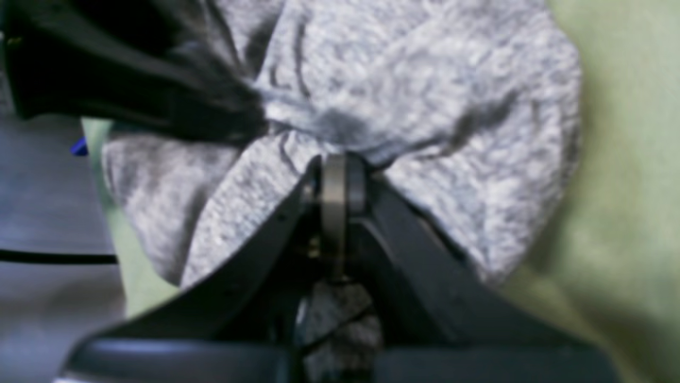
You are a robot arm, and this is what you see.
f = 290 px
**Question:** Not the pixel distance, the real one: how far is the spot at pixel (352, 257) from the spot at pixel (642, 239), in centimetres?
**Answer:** 8.5 cm

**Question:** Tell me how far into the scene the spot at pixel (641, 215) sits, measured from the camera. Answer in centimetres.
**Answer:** 8.4 cm

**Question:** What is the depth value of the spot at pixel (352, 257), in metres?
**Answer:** 0.097 m

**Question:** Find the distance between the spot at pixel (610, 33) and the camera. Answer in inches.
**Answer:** 3.8 in

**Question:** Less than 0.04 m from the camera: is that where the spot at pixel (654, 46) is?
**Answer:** no

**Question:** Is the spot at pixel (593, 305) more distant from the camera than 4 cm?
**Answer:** yes

